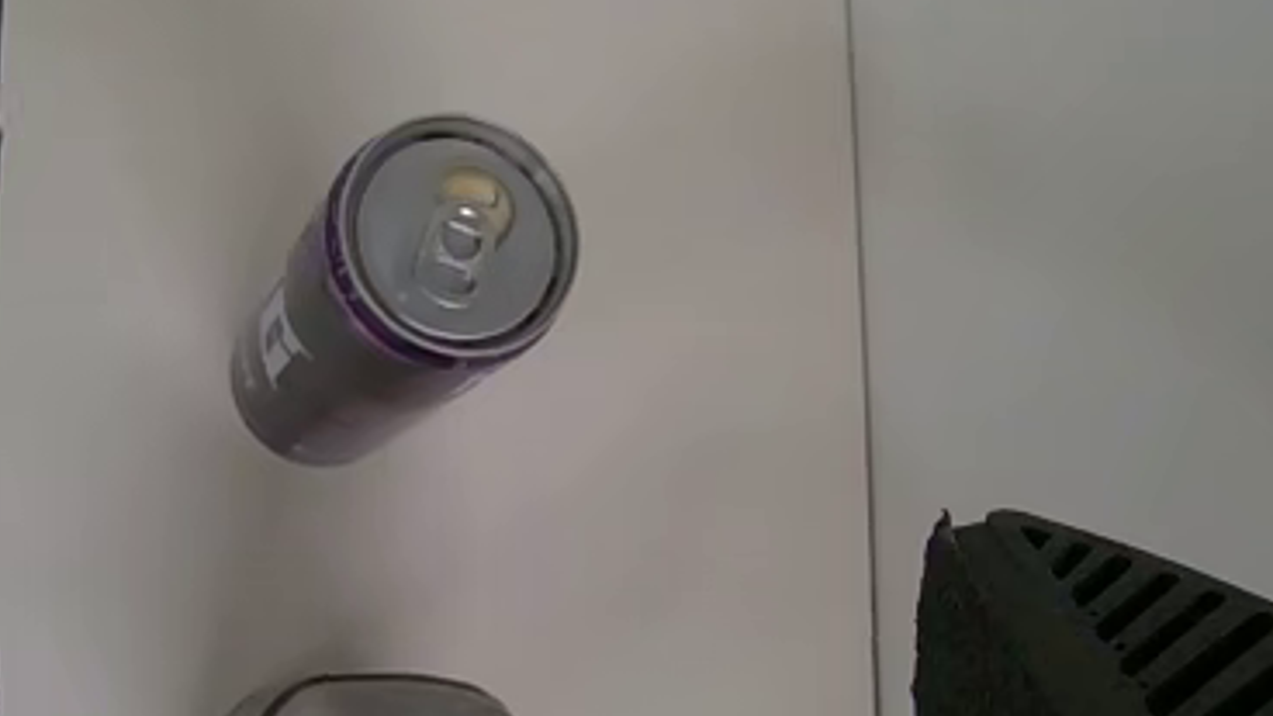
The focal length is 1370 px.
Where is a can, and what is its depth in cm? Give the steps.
Location: (430, 264)
Opposite edges: (331, 192), (459, 389)
Size in pixels = √((459 - 331)² + (389 - 192)²) = 235 px
True size ≈ 5.1 cm
Depth = focal length · true size / size in pixels = 1370 · 5.1 / 235 = 29.7 cm
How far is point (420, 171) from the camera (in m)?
0.295
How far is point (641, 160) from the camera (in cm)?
48.6
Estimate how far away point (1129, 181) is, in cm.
39.1
